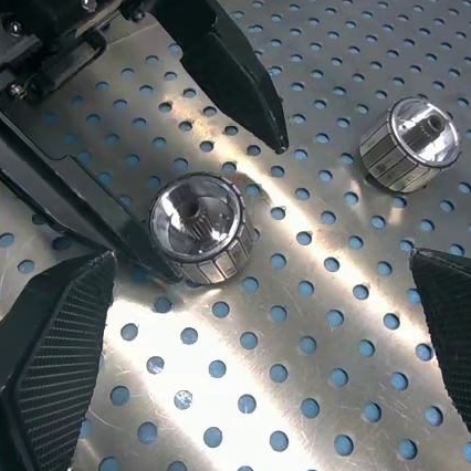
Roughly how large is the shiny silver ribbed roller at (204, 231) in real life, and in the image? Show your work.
Physical size ≈ 4.2 cm
Opposite edges: (178, 179), (227, 277)
Size in pixels = sqrt((227 - 178)^2 + (277 - 179)^2) = 110 px
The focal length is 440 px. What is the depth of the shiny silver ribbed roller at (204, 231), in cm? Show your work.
Depth = focal length * physical size / size in pixels = 440 * 4.2 / 110 = 16.8 cm
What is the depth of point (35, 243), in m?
0.176
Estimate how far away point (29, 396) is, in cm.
6.2
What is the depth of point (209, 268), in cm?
16.2
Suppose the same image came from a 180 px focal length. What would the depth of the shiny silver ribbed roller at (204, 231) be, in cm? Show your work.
Depth = focal length * physical size / size in pixels = 180 * 4.2 / 110 = 6.9 cm
